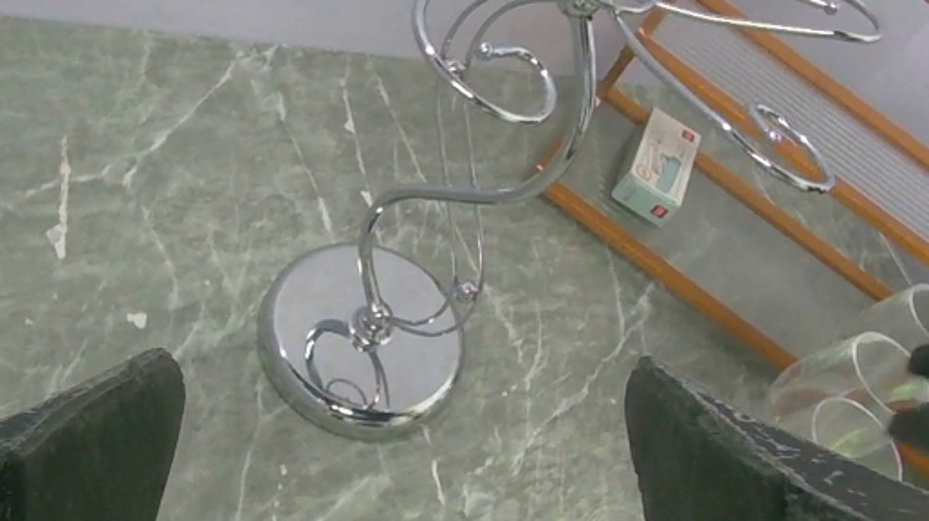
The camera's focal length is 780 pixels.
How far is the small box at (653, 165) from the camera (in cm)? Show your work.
Actual size ~ 5.5 cm
Endpoints: (633, 153), (686, 184)
Size in the image = sqrt((686 - 633)**2 + (184 - 153)**2) = 61 px
Distance from the camera = focal length * actual size / size in the image = 780 * 5.5 / 61 = 70.3 cm
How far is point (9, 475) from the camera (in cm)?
8.9
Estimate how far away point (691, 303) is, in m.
0.69
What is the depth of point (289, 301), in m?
0.53
